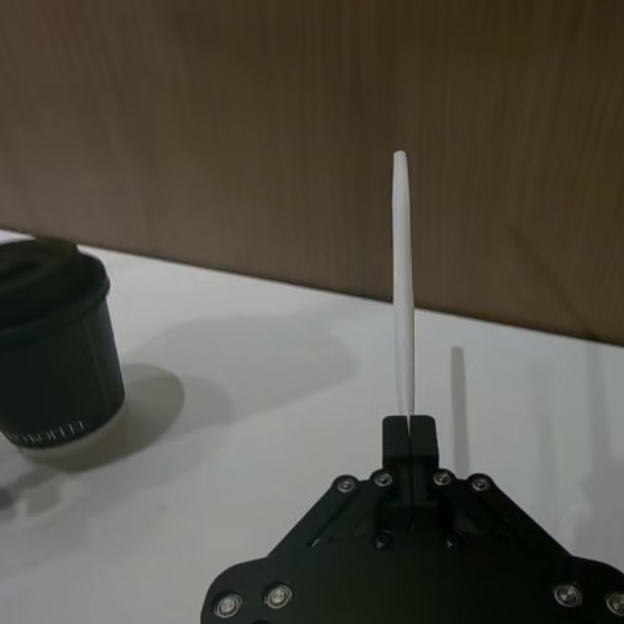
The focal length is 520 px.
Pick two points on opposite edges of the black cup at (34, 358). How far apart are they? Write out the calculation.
True size ≈ 11.5 cm
Edge pixels: (18, 241), (47, 448)
Size in the image = sqrt((47 - 18)^2 + (448 - 241)^2) = 209 px
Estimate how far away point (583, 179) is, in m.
0.325
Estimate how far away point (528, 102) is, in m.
0.314
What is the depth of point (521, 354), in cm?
37.4
